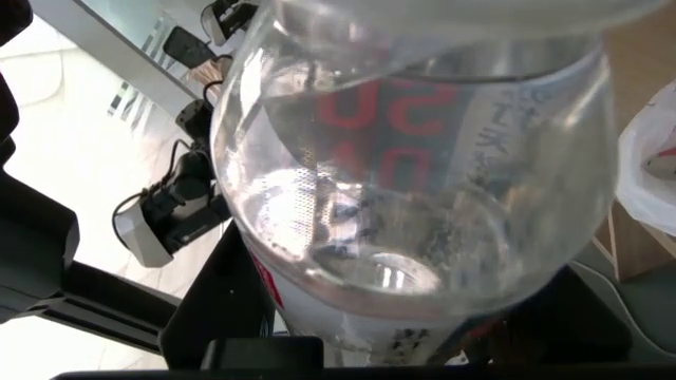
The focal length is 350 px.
In the comparison between the surface at (176, 223) and the surface at (656, 252), the closer to the camera is the surface at (176, 223).
Looking through the camera, the surface at (220, 23) is about 0.99 m away.
From the lens, the surface at (187, 116) is about 0.42 m away.
The image puts the surface at (653, 299) at a depth of 0.86 m.
